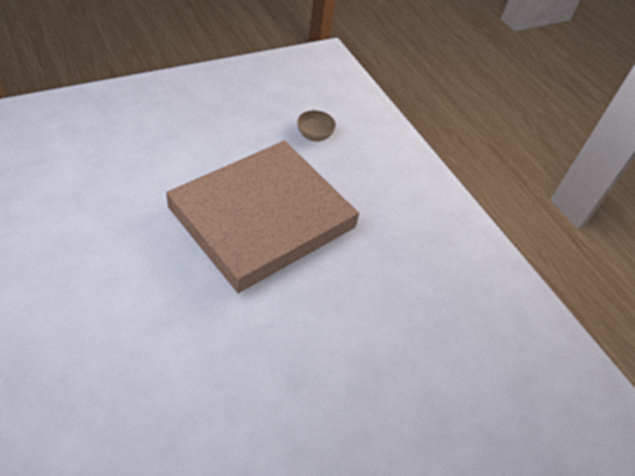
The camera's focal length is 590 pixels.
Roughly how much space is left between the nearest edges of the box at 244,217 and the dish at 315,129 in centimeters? Approx. 6.1 centimetres
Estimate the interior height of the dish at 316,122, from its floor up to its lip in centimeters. Approx. 1.8 centimetres
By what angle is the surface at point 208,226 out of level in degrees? Approx. 0°
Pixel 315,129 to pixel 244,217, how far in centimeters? Approx. 30.1 centimetres
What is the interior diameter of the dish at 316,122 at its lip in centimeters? Approx. 7.3 centimetres
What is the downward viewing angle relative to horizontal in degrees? Approx. 50°
